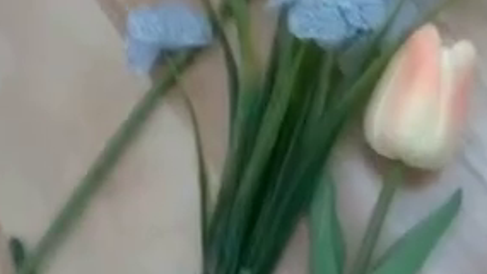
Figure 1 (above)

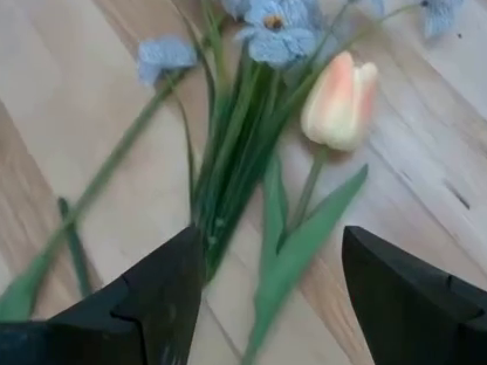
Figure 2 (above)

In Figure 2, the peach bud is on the right.
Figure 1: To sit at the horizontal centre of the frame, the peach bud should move left.
